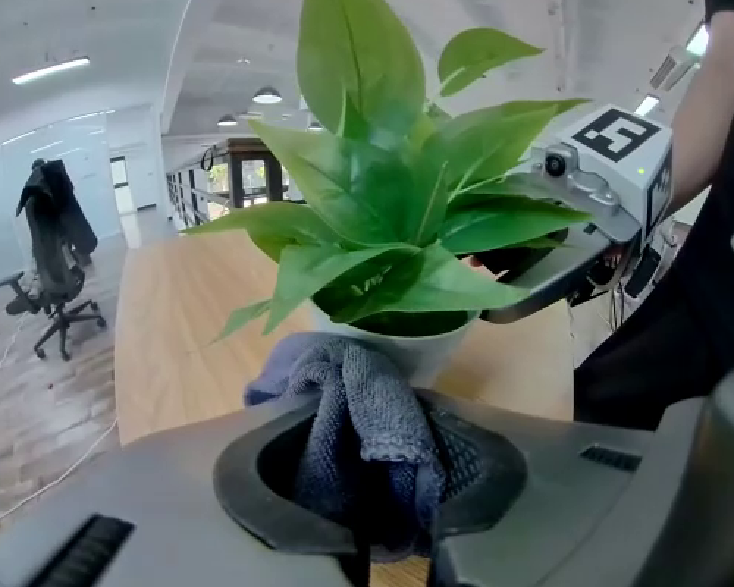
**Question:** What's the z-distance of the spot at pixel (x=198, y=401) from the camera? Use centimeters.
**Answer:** Approx. 15.7 centimeters

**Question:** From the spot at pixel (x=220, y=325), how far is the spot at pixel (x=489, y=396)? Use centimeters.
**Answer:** Approx. 31.5 centimeters

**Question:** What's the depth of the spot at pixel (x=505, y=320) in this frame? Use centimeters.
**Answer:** Approx. 13.2 centimeters

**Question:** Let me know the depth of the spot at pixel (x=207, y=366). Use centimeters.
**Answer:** Approx. 19.0 centimeters

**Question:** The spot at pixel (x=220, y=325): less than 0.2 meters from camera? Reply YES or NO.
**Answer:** NO

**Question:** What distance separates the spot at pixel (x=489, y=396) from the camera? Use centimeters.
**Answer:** Approx. 20.1 centimeters

